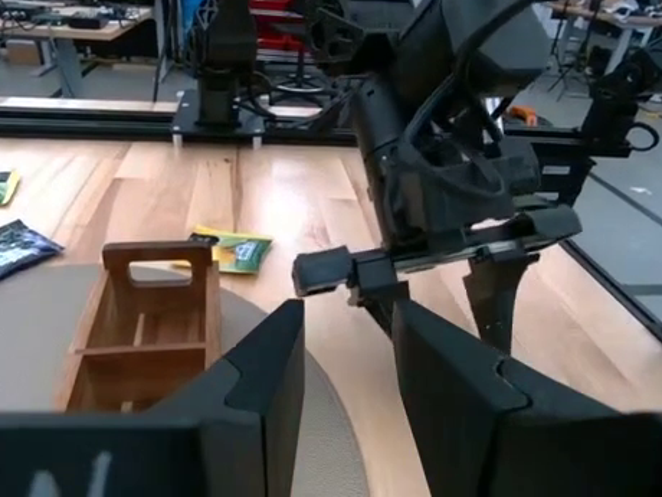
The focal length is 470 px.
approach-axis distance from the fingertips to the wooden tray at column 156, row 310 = 19.3 cm.
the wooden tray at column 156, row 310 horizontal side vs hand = Left.
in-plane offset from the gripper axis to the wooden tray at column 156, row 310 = 11.8 cm to the left and 10.1 cm down.
